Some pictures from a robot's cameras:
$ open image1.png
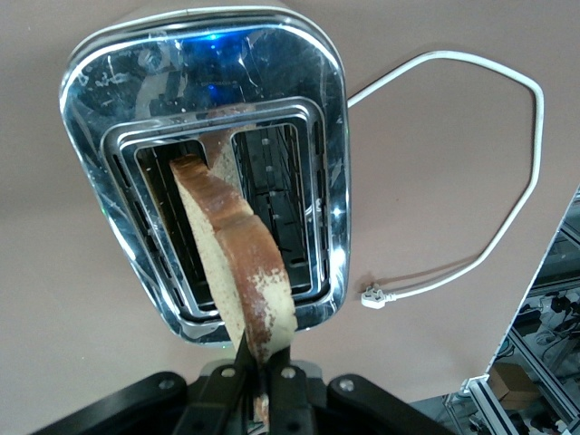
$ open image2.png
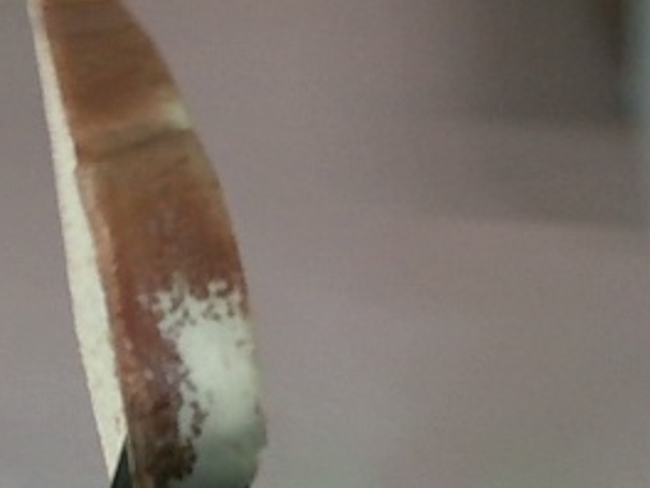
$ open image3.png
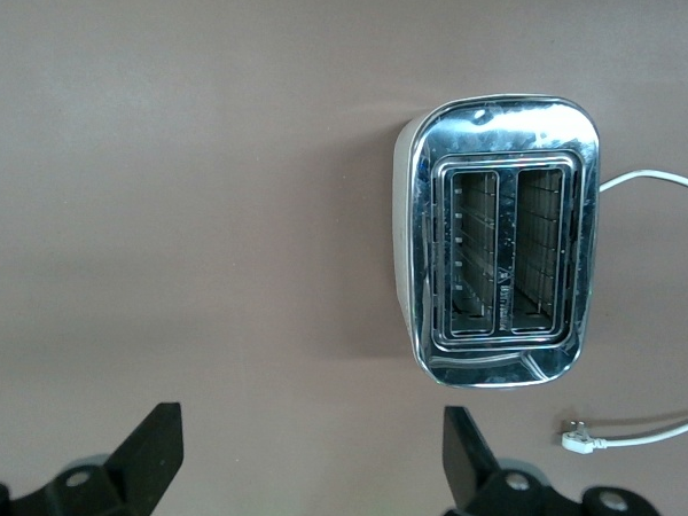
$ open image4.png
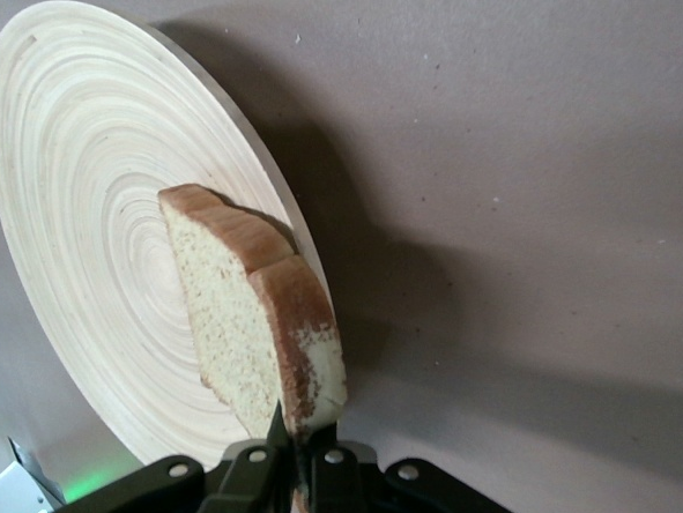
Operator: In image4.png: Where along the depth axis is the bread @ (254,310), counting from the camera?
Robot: 13.5 cm
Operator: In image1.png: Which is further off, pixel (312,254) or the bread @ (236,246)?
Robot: pixel (312,254)
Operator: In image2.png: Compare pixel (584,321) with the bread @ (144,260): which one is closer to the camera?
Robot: the bread @ (144,260)
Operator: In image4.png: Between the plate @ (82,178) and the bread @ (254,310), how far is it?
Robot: 20.3 cm
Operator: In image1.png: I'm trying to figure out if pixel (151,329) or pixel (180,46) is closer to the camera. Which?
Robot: pixel (180,46)
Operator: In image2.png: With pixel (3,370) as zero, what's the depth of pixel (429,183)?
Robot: -16.6 cm
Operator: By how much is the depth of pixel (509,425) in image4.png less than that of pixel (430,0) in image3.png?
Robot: 29.4 cm
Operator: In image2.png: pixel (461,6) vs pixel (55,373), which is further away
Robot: pixel (55,373)
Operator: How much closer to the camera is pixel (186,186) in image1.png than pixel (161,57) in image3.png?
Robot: 33.7 cm
